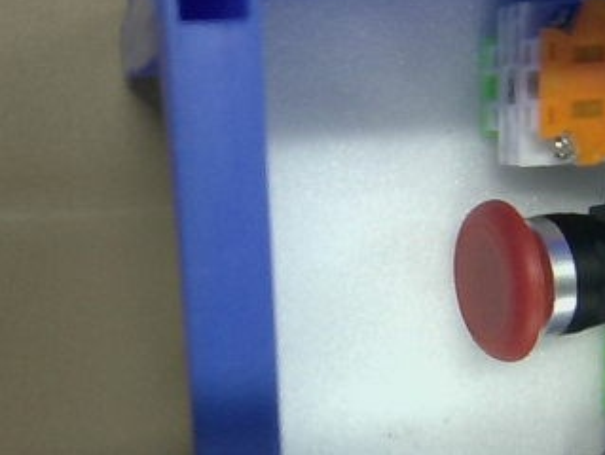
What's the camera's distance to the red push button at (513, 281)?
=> 8.0 inches
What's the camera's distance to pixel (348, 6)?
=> 8.6 inches
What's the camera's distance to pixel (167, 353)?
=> 9.4 inches
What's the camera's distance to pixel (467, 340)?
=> 9.3 inches
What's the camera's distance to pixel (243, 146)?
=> 4.3 inches
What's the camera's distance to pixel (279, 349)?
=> 8.9 inches
